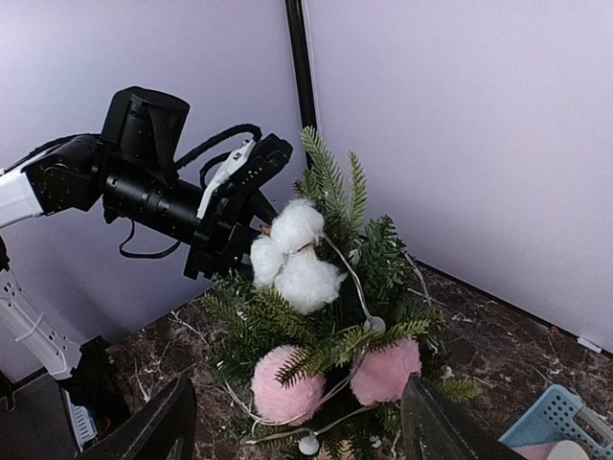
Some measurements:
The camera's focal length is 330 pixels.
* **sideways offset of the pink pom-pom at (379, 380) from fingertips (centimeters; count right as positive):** 5.7
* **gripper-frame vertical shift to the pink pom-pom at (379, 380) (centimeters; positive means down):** 9.9
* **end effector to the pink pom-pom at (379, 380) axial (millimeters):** 83
